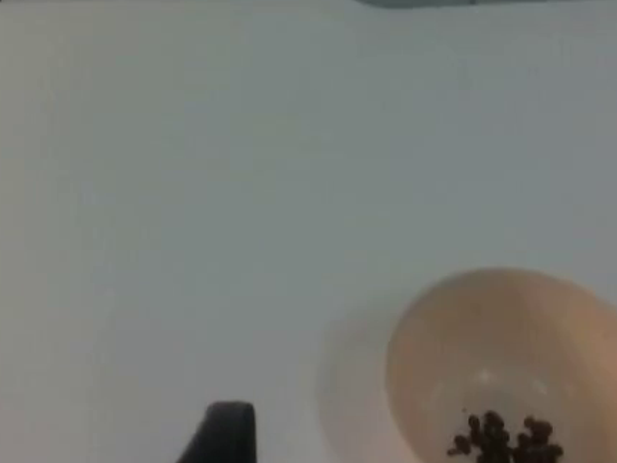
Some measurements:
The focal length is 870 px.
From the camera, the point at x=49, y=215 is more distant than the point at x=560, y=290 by 8 centimeters.
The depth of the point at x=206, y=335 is 52 centimeters.
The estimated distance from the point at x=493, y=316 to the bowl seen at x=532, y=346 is 3 centimeters.
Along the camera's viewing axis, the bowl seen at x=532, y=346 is 51 centimeters out.
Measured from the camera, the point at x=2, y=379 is 49 centimeters away.
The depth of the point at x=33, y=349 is 50 centimeters.
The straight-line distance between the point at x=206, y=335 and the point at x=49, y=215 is 14 centimeters.
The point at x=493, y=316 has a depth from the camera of 50 centimeters.
